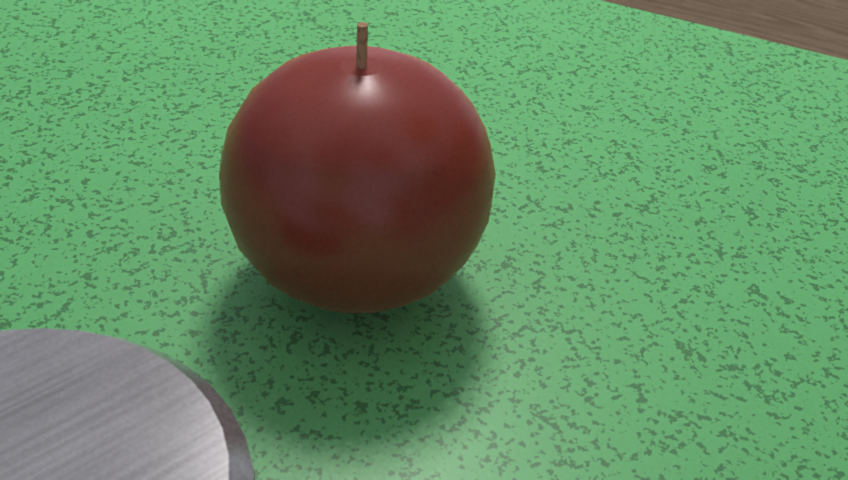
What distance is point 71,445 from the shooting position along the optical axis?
6.72 inches

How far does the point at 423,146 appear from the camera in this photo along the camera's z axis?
0.720 ft

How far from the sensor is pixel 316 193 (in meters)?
0.216

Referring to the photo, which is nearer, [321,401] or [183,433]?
[183,433]

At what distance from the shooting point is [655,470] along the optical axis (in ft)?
0.721

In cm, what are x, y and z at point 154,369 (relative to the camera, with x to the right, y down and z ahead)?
(-5.0, 2.4, 18.6)

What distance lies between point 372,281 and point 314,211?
0.021m

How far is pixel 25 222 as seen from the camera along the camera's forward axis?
0.905ft

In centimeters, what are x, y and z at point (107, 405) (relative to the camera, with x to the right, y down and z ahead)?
(-5.6, 2.9, 17.8)

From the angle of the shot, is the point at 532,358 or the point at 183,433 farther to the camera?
the point at 532,358

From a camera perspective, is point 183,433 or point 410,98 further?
point 410,98

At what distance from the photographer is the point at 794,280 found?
0.908 ft

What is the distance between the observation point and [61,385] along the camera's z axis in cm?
18.1

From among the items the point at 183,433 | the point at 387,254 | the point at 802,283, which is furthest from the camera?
the point at 802,283

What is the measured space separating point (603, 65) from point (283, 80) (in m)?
0.176

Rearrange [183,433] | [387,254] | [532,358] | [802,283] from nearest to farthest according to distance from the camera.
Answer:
[183,433] → [387,254] → [532,358] → [802,283]

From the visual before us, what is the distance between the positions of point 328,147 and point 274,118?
16 mm

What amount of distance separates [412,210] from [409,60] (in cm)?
4.0

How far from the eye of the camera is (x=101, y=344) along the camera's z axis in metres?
0.190

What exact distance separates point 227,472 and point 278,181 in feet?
0.235

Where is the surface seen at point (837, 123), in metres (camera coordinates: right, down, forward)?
(0.142, -0.040, 0.349)

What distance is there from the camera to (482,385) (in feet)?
0.778

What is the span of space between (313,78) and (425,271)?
5.0 centimetres
